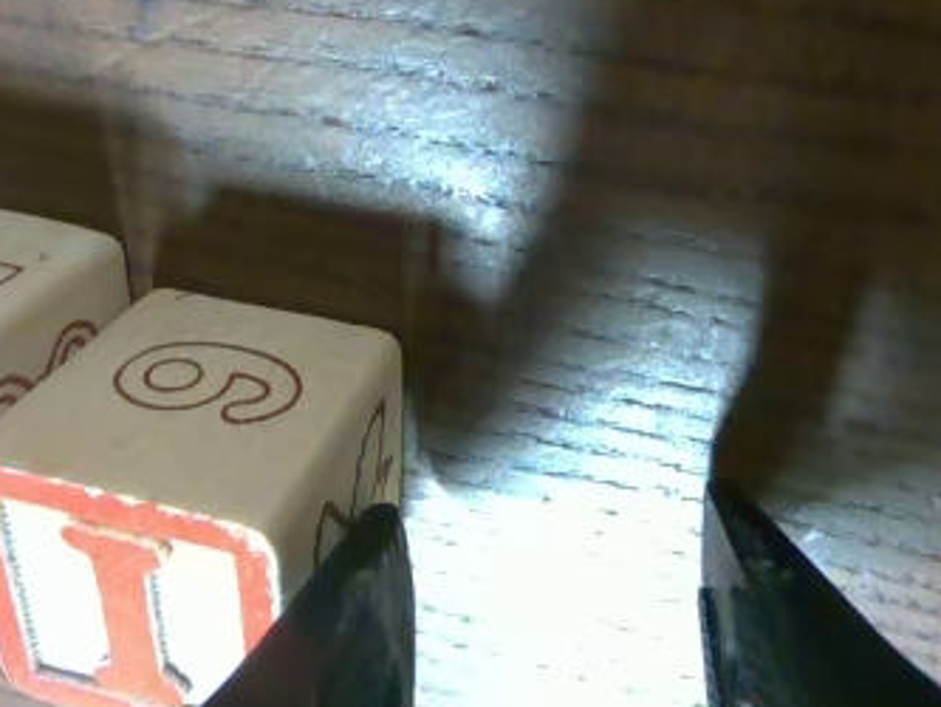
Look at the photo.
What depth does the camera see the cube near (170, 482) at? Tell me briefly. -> That's 7.6 cm.
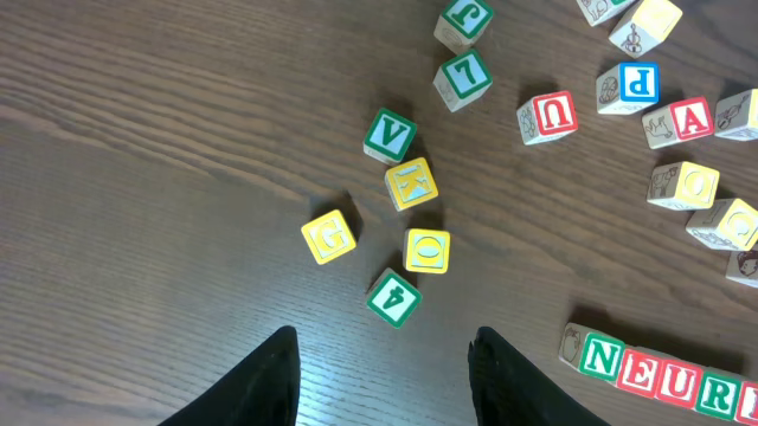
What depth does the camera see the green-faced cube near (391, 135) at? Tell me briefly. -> That's 27.5 cm.
